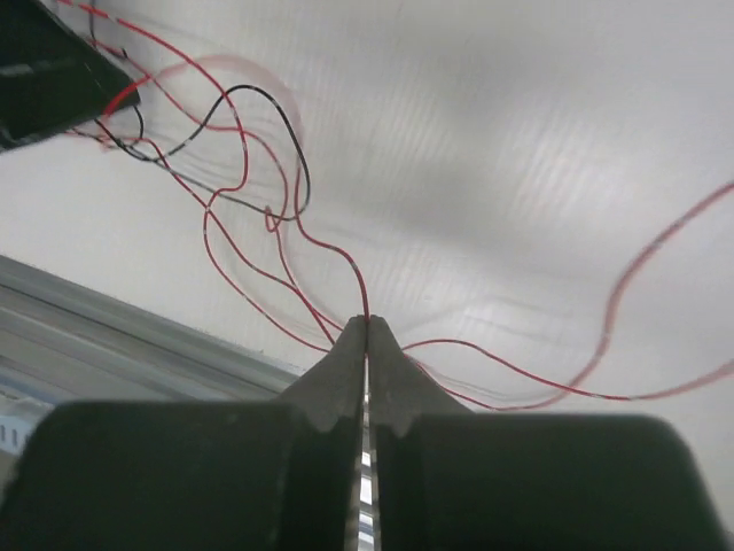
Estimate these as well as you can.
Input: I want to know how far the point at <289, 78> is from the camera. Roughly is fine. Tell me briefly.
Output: From where the picture was taken, the point at <289, 78> is about 0.22 meters away.
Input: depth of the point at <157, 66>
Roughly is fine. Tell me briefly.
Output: The camera sees the point at <157, 66> at a depth of 0.23 meters.
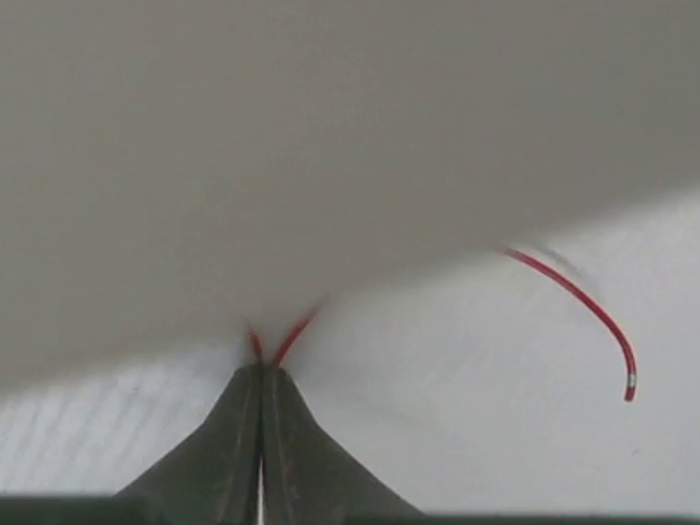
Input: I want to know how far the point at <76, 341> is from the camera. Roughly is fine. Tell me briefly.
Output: From where the picture was taken, the point at <76, 341> is about 0.14 meters away.
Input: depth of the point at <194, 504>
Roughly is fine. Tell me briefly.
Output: The camera sees the point at <194, 504> at a depth of 0.07 meters.
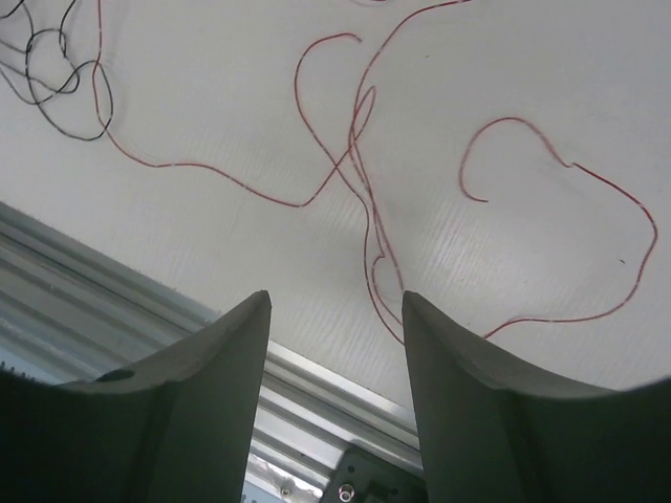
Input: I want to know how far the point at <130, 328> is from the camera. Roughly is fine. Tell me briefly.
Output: From where the picture was taken, the point at <130, 328> is about 0.37 meters away.
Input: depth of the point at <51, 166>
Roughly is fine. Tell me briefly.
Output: The camera sees the point at <51, 166> at a depth of 0.36 meters.
